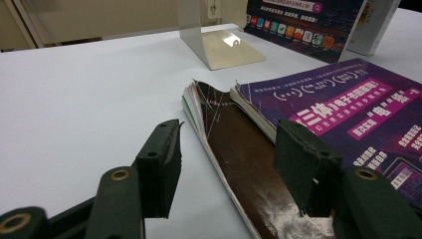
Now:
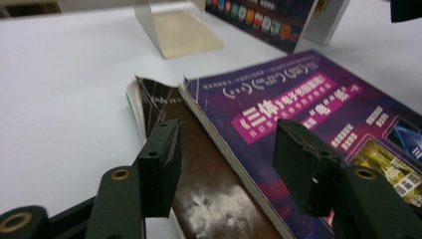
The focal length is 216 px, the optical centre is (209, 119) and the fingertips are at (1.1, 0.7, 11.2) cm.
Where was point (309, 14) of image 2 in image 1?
[354, 23]
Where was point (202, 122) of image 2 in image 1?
[257, 122]
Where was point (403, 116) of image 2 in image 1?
out of view
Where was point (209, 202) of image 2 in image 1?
[273, 196]
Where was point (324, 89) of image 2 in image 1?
[380, 92]
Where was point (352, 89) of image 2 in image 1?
[411, 92]
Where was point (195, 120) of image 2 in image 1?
[249, 120]
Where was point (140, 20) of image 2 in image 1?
[185, 40]
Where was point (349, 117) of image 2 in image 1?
[414, 118]
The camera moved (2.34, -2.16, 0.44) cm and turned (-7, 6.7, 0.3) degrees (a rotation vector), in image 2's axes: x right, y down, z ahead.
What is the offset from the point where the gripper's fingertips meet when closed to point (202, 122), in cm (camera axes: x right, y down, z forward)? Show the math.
Same point in image 1: (257, 122)
Lens distortion: small
Corrected for the turn = (257, 122) rotated by (7, -6.7, -0.3) degrees = (231, 95)
Shift in x = 231 - 202 = 29 px
Pixels from centre = 231 - 209 = 22 px
Depth = (focal length * move right - pixels from centre * move ahead) / shift = (216 * 2.34 - 22 * 0.44) / 29 = (505.44 - 9.68) / 29 = 495.76 / 29 = 17.1 cm
Right of the camera = (x - centre x) * depth / focal length = (202 - 209) * 17.1 / 216 = -0.6 cm
Down from the camera = (y - centre y) * depth / focal length = (122 - 119) * 17.1 / 216 = 0.2 cm
From the fingertips = (right, down, depth) - fingertips = (-0.6, 0.2, 17.1) - (1.1, 0.7, 11.2) = (-1.7, -0.5, 5.9) cm
Would the fingertips close on that exact spot? no
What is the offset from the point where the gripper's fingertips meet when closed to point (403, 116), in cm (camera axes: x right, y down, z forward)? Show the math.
Same point in image 1: out of view, so can't triangulate
Depth ~ 19.4 cm
Right of the camera ~ 17.6 cm
Down from the camera ~ -0.3 cm
From the fingertips = (right, down, depth) - fingertips = (17.6, -0.3, 19.4) - (1.1, 0.7, 11.2) = (16.5, -1.0, 8.2) cm
Would the fingertips close on that exact spot? no
